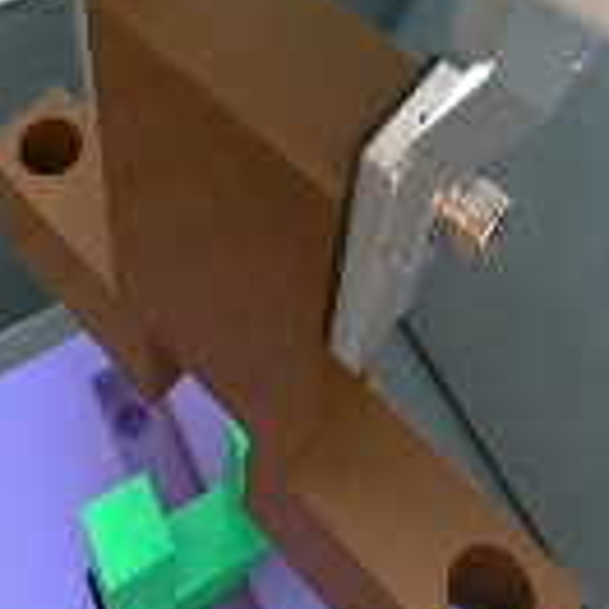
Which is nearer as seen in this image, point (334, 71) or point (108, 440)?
point (334, 71)

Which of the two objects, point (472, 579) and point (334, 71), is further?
point (472, 579)

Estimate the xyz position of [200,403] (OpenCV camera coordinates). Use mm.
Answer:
(-55, 40, 378)

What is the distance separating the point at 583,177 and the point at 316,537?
311 millimetres

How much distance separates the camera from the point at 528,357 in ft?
1.432

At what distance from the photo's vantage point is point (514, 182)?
450 millimetres

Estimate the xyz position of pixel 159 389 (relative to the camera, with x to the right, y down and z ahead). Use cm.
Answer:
(-4.3, 1.9, 20.8)

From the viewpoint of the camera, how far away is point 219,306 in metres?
0.151

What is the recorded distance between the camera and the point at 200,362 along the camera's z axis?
17.1 centimetres

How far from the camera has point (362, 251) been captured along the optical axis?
119mm

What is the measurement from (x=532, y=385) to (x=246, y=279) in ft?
1.078

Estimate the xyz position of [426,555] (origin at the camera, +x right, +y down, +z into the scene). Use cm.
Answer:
(2.7, 4.2, 16.4)

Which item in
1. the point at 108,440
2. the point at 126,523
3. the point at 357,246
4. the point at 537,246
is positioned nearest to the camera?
the point at 357,246

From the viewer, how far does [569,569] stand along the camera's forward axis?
412 mm

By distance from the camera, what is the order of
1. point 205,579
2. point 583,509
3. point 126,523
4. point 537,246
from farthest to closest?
point 537,246
point 583,509
point 205,579
point 126,523

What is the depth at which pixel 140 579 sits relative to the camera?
0.919 ft

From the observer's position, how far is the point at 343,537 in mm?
164

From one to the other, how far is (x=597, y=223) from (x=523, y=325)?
0.186 ft

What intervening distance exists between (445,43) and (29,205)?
1.133 feet

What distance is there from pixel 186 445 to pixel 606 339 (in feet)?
0.756

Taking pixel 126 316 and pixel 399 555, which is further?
pixel 126 316

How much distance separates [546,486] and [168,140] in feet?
1.131

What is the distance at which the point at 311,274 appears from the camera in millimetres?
124
